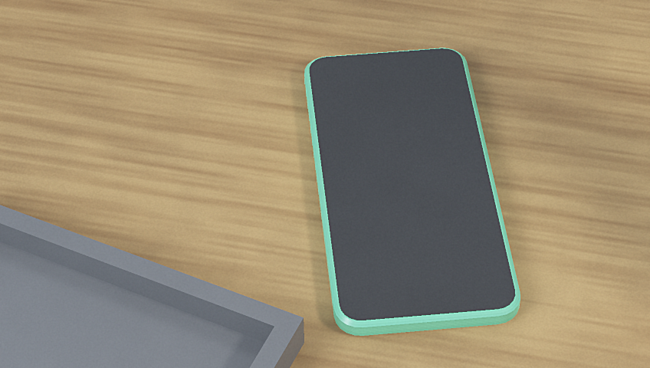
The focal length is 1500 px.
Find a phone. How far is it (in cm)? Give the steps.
Location: (407, 194)
Endpoints: (320, 201), (493, 180)
Size in the image = sqrt((493 - 320)^2 + (201 - 180)^2) = 174 px
Real size: about 6.8 cm
Distance from the camera = focal length * real size / size in the image = 1500 * 6.8 / 174 = 58.6 cm
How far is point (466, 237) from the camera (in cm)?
56.4
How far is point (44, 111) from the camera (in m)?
0.622
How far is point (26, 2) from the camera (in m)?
0.667
